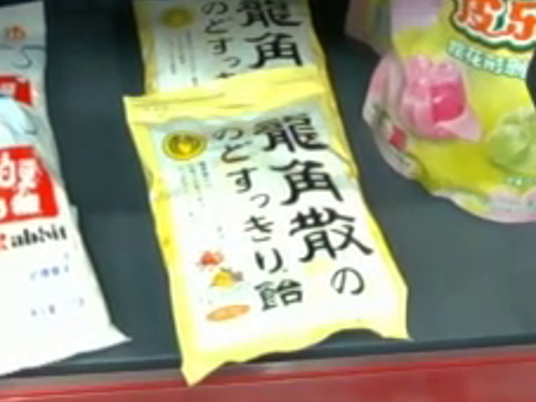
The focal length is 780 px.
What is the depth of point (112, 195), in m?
0.409
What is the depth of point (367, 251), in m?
0.371
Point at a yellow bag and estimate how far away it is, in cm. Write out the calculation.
Location: (270, 242)
Edge pixels: (159, 241), (362, 197)
Size in the image = sqrt((362 - 159)**2 + (241 - 197)**2) = 208 px
True size ~ 10.4 cm
Depth = focal length * true size / size in the image = 780 * 10.4 / 208 = 39.0 cm
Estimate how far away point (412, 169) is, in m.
0.417
